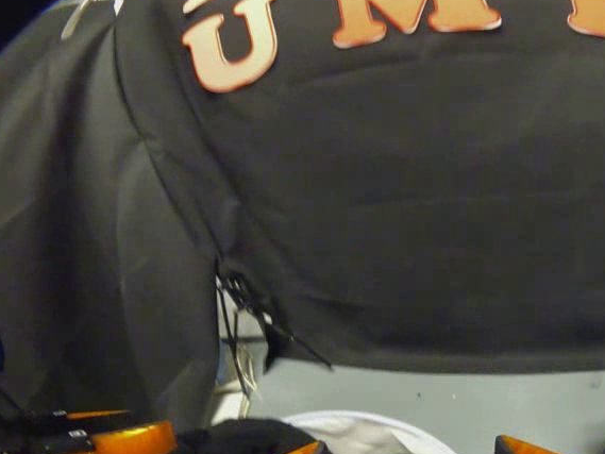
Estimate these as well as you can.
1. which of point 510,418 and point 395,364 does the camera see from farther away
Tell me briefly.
point 395,364
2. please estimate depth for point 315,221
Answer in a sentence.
I'd estimate 97 cm.
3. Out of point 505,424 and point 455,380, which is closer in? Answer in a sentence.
The closer one is point 505,424.
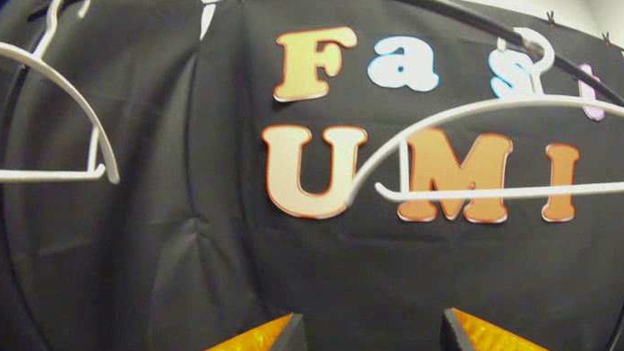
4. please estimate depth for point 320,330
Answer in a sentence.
I'd estimate 88 cm.
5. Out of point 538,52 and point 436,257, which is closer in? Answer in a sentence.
The closer one is point 538,52.
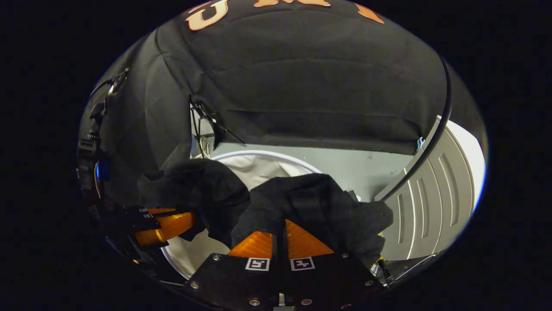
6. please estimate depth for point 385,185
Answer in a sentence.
I'd estimate 73 cm.
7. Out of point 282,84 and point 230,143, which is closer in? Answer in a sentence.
The closer one is point 282,84.
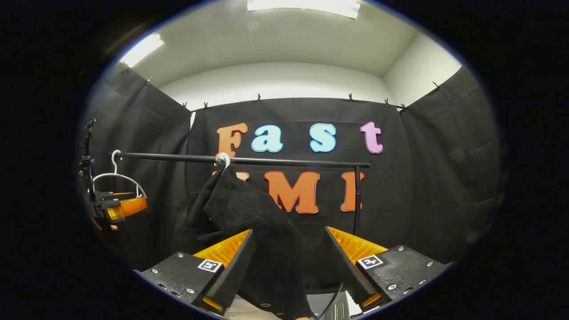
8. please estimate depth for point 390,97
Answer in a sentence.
I'd estimate 186 cm.
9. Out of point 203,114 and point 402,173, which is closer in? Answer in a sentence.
The closer one is point 402,173.
